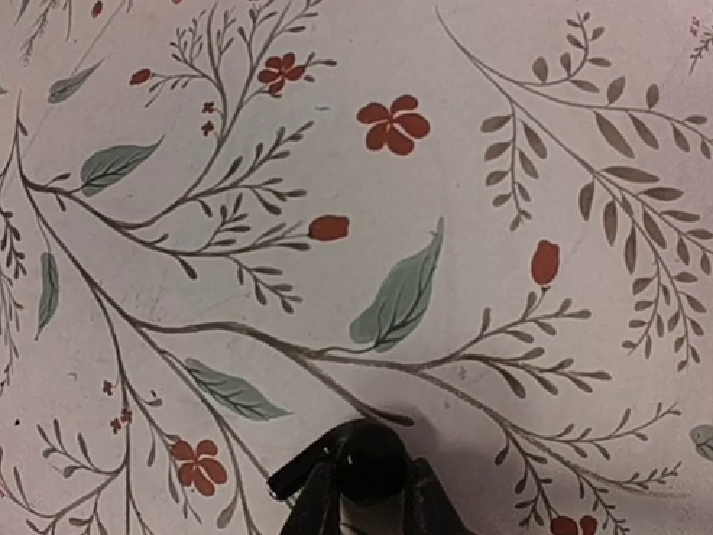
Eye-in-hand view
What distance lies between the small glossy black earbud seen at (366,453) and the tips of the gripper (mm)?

9 millimeters.

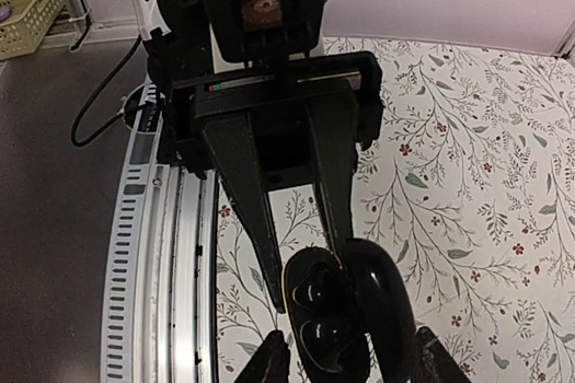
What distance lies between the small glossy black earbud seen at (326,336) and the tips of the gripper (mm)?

11 millimeters.

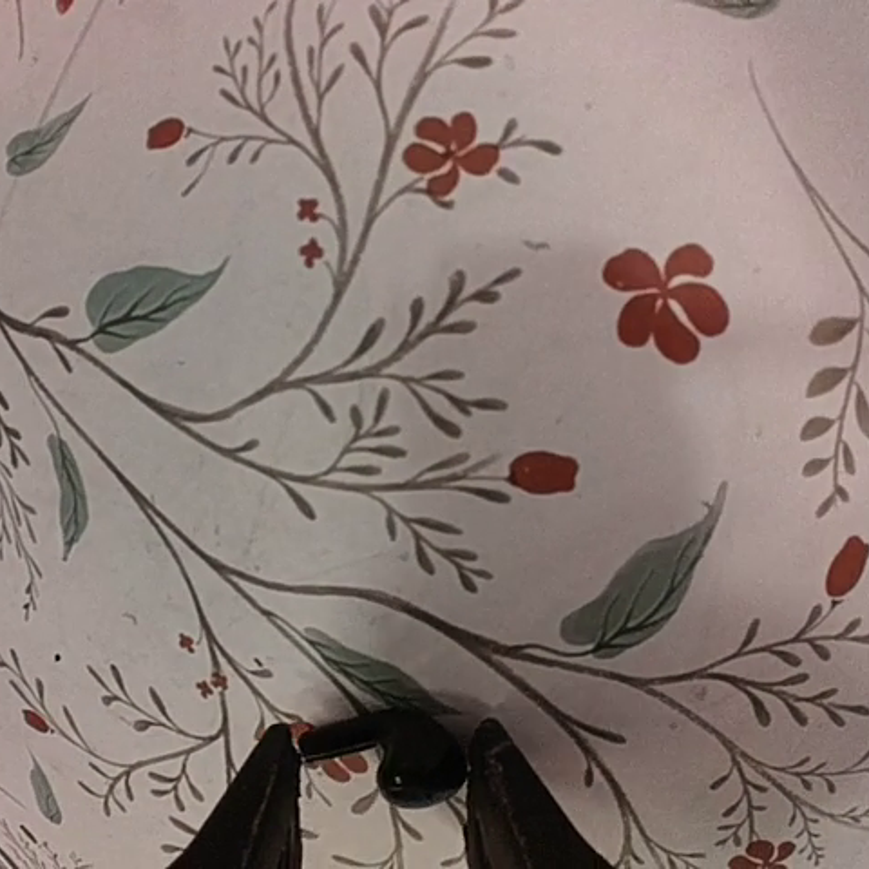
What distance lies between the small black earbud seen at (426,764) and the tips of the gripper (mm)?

8 millimeters.

